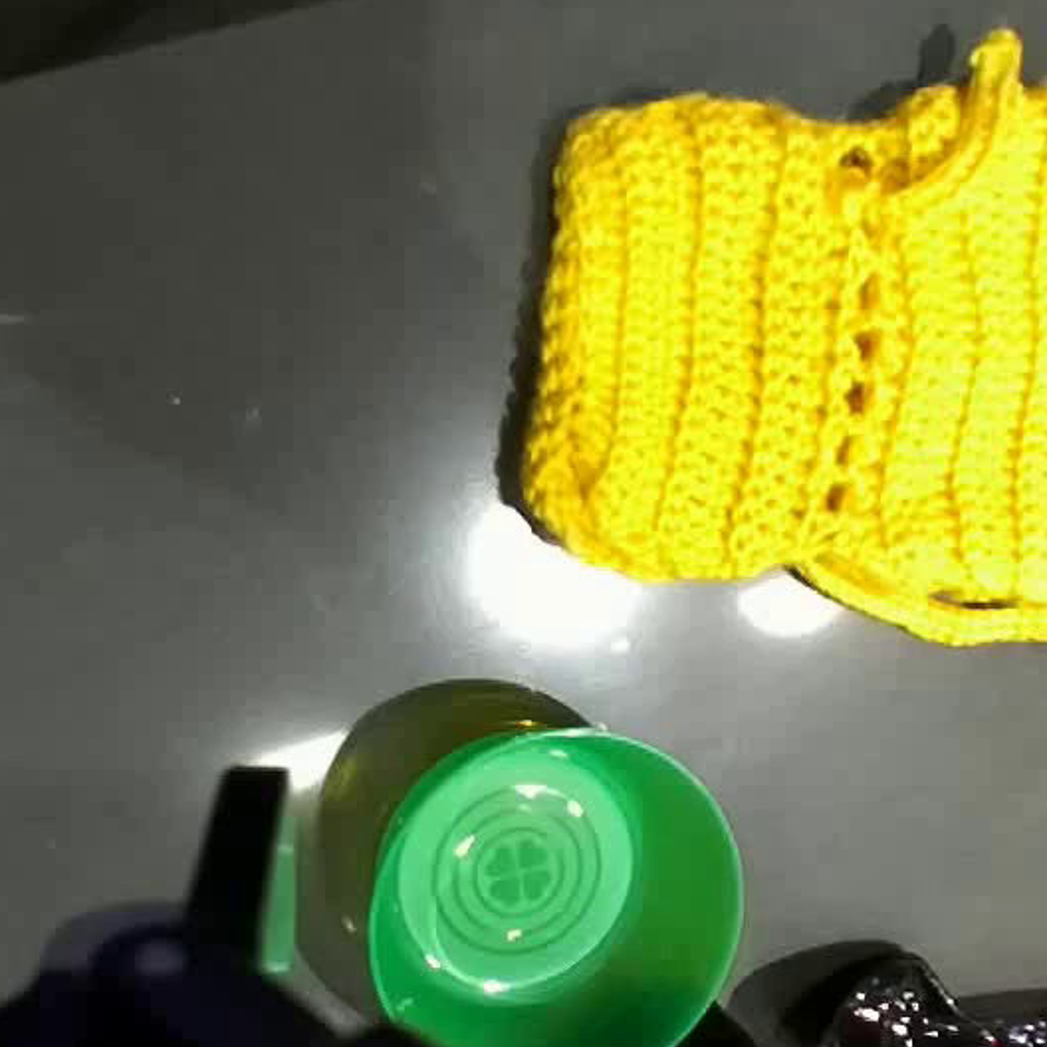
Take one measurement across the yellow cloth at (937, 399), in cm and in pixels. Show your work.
Real size ≈ 17.4 cm
Endpoints: (909, 100), (960, 643)
Apparent size = √((960 - 909)² + (643 - 100)²) = 545 px
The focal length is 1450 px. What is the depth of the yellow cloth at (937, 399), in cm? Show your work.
Depth = focal length · real size / apparent size = 1450 · 17.4 / 545 = 46.3 cm
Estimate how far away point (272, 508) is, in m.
0.443
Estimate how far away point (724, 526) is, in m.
0.453
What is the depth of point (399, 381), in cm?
44.4
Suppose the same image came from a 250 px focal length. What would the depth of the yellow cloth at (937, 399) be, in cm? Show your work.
Depth = focal length · real size / apparent size = 250 · 17.4 / 545 = 8.0 cm
